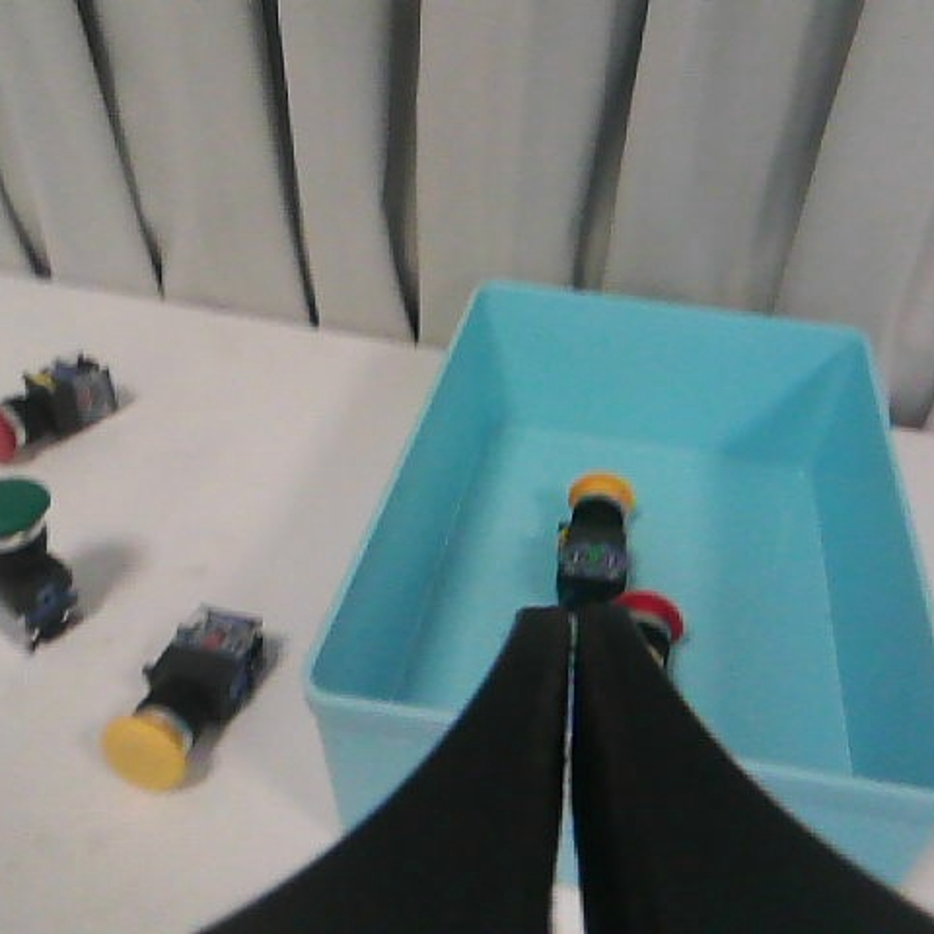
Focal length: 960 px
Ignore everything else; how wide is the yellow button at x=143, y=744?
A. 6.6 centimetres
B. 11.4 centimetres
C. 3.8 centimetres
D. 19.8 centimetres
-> C
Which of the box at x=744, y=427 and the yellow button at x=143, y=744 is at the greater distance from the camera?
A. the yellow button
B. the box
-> B
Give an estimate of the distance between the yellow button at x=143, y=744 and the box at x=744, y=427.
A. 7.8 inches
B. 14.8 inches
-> B
